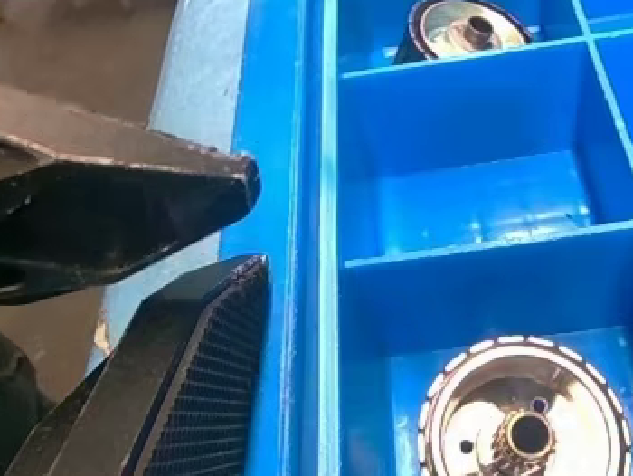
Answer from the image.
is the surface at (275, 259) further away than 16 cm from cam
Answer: Nope
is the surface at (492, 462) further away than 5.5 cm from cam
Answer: Yep
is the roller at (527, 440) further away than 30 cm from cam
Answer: Nope
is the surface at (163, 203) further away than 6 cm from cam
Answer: Yep
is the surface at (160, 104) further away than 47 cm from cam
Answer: Nope
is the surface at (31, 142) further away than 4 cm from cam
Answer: Yep
